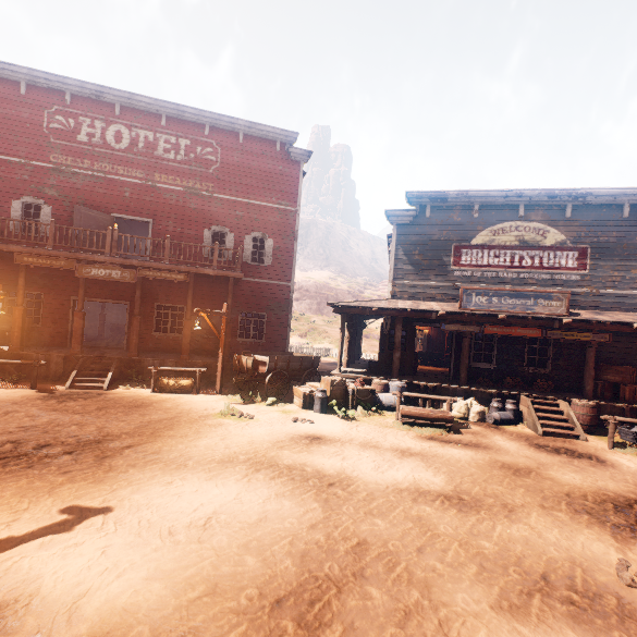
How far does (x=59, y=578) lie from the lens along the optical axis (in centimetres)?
332

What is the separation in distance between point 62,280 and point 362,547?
17.1 m

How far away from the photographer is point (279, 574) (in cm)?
370

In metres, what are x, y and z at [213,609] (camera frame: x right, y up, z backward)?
(-0.97, -2.71, -3.14)

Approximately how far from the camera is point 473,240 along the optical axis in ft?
48.9

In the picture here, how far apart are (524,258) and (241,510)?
14414 millimetres

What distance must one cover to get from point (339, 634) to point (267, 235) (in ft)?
56.0

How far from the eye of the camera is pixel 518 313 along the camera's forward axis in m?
12.6

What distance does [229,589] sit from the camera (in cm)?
341

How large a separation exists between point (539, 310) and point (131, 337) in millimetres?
15373

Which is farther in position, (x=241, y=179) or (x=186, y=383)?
(x=241, y=179)

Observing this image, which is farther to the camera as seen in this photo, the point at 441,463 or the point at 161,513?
the point at 441,463

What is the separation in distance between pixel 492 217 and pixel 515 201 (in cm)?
99

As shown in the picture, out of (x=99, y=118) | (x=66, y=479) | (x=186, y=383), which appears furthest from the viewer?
(x=99, y=118)

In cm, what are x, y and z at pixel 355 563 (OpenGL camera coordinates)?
(43, -286, -399)

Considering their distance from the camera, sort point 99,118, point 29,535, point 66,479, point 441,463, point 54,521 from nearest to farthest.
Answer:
point 29,535, point 54,521, point 66,479, point 441,463, point 99,118

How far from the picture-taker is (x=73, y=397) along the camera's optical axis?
1048 centimetres

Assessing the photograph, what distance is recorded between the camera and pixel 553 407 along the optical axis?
12.0 metres

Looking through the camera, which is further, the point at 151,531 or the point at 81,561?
the point at 151,531

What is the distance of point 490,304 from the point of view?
1279 centimetres

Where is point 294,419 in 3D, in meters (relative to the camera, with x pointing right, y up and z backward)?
(-0.71, -2.97, -10.08)

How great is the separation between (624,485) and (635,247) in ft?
34.6

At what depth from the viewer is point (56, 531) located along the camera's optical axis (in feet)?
13.3
